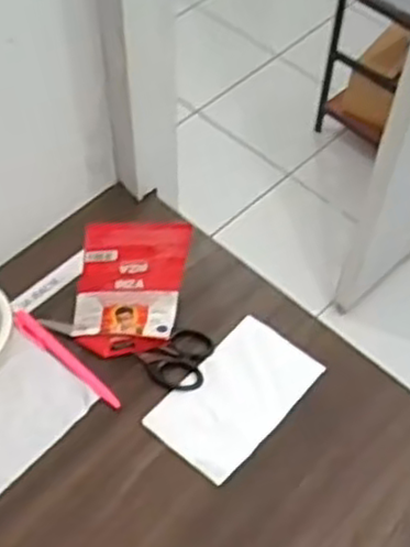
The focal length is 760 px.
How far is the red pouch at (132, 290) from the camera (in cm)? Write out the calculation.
Endpoints: (131, 222), (131, 353)
Actual span ~ 10.8 cm
Span in the image = 353 - 222 = 131 px
Depth = focal length * actual span / span in the image = 760 * 10.8 / 131 = 62.7 cm
